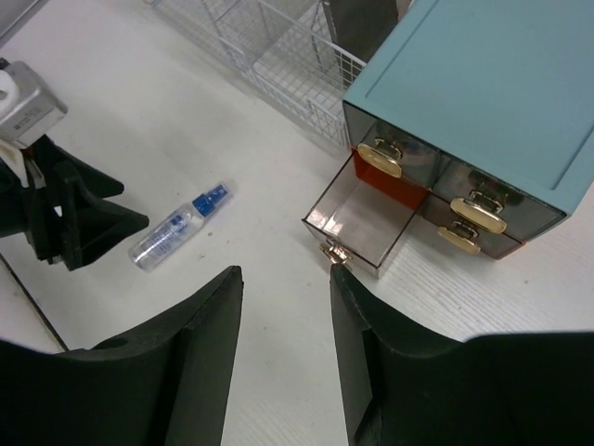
I'm trying to figure out which is closer to the gripper's fingertips, the bottle or the drawer at (487, 202). Which is it?
A. the bottle
B. the drawer
Answer: B
Choose right or left: which side of the gripper is the teal box at (471, 104) on in the image?
A. right
B. left
Answer: A
Choose farther or closer: relative to the camera, which way must the teal box at (471, 104) move to reach the bottle?
A. closer
B. farther
Answer: B
With respect to the image's vertical axis, is the teal box at (471, 104) displaced down or up from the bottle?
A. down
B. up
Answer: B
